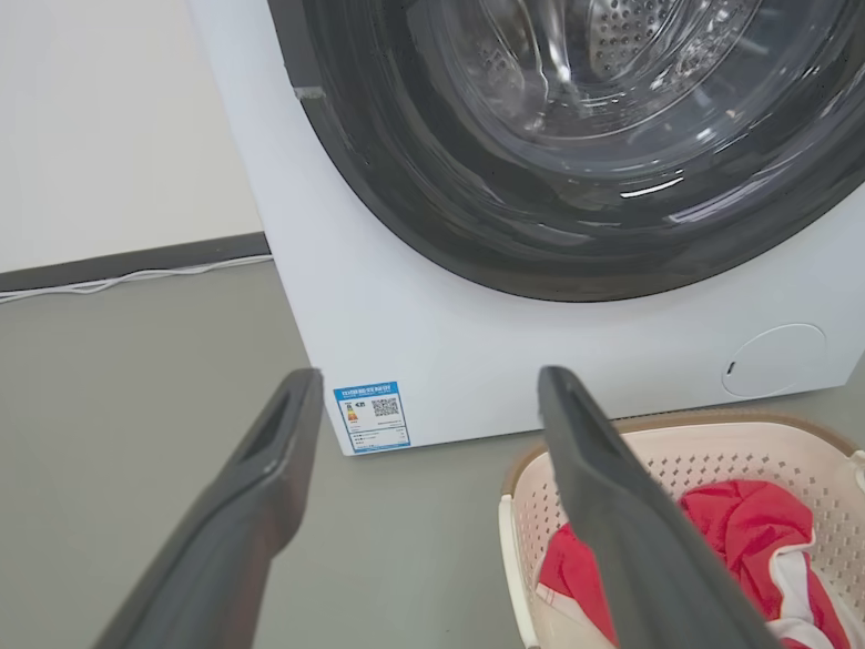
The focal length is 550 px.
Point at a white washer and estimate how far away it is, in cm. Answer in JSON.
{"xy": [631, 204], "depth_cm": 45.5}
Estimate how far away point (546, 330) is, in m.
0.539
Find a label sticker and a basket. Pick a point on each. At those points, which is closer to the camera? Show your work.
Label sticker: at (369, 404), depth ≈ 58.8 cm
Basket: at (700, 448), depth ≈ 50.2 cm
Depths: 50.2 < 58.8
Answer: basket
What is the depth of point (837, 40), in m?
0.395
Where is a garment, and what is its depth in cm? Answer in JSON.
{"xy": [749, 517], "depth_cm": 46.3}
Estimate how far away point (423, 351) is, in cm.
54.4
